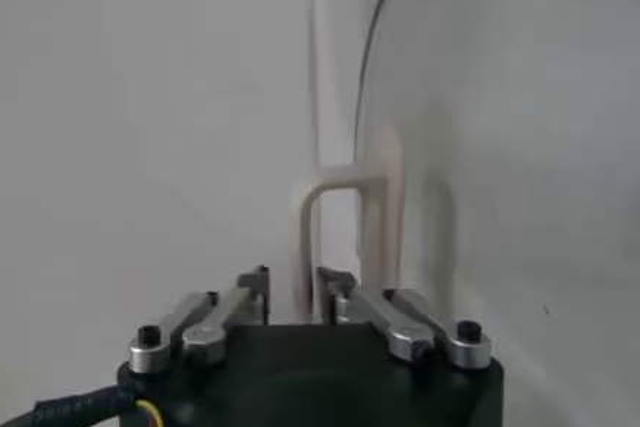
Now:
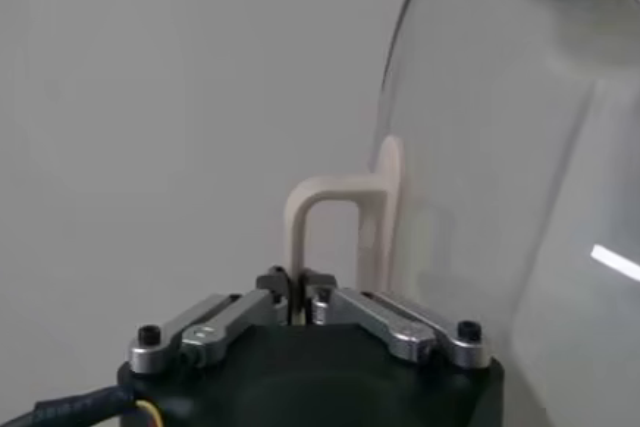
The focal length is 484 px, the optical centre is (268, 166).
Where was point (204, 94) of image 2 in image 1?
out of view
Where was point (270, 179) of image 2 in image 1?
[9, 162]
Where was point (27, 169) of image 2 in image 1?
out of view
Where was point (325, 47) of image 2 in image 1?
[19, 6]
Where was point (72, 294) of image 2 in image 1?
out of view
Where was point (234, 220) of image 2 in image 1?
out of view
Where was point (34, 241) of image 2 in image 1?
out of view
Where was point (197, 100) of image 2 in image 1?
out of view
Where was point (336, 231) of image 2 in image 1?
[100, 204]
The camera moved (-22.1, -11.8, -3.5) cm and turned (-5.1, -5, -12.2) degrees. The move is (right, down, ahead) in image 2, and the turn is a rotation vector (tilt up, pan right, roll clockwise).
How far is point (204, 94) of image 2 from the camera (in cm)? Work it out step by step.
Match in image 1: out of view, so can't triangulate
Estimated depth: about 52.9 cm
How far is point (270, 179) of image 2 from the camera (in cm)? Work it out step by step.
Match in image 1: (9, 162)
Lens distortion: small
Corrected for the turn = (9, 162) rotated by (5.1, 5, 12.2) degrees = (70, 71)
Shift in x = 70 - 270 = -200 px
Pixels from centre = 70 - 268 = -198 px
Depth = (focal length * move right - pixels from centre * move ahead) / shift = (484 * (-22.1) - (-198) * (-3.5)) / (-200) = (-10696.4 - 693) / (-200) = -11389.4 / (-200) = 56.9 cm
